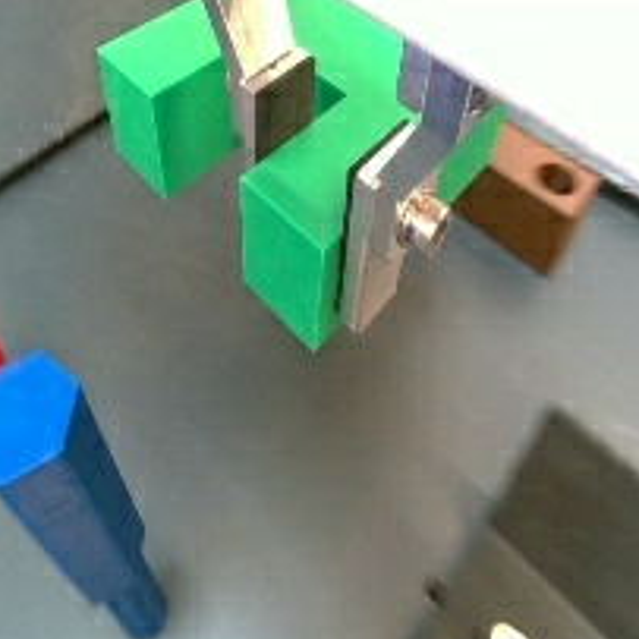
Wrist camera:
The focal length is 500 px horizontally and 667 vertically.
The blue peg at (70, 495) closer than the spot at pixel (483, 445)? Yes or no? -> Yes.
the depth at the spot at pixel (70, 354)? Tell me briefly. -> About 21.7 cm.
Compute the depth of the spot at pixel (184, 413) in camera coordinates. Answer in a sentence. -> Its depth is about 20.5 cm.
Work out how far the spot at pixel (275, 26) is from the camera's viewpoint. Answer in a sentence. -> That's 14.3 cm.
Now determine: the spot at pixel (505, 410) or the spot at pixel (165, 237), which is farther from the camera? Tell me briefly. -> The spot at pixel (165, 237), I'd say.
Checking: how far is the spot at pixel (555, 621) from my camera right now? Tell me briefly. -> Roughly 16.6 cm.
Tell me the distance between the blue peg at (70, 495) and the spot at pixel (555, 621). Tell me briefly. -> About 15.6 cm, straight-line.
